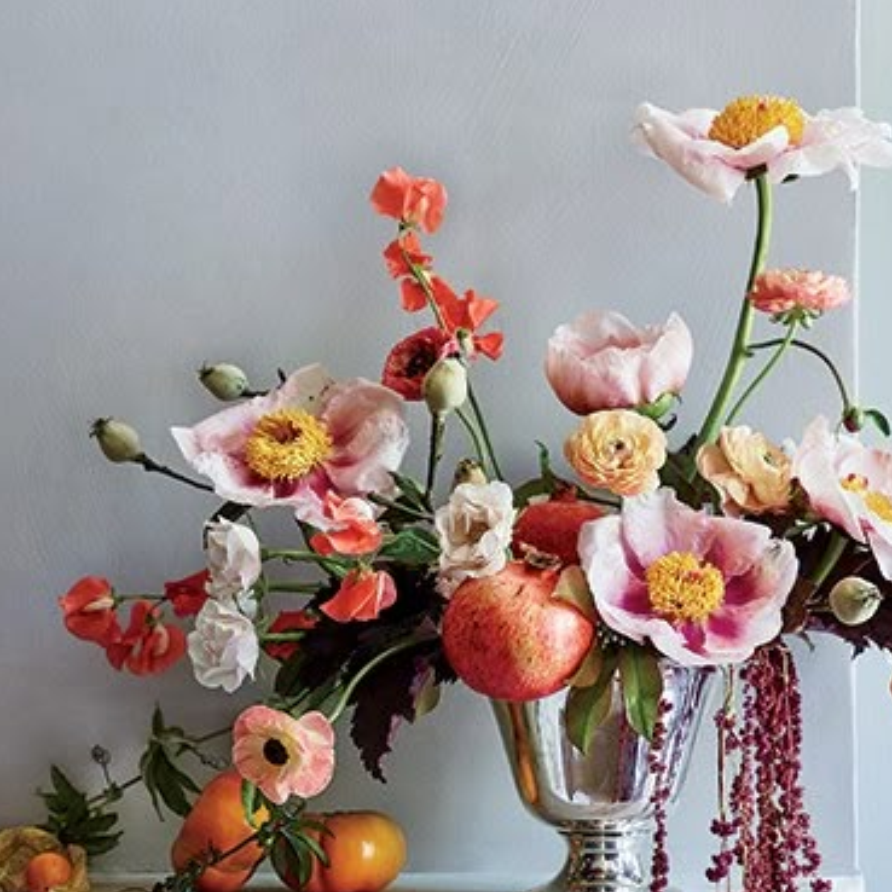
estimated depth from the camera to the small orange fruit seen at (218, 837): 6 ft
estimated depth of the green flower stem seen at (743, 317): 6 ft
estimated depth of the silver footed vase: 6 ft
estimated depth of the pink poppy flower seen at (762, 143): 6 ft
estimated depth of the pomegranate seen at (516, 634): 5 ft
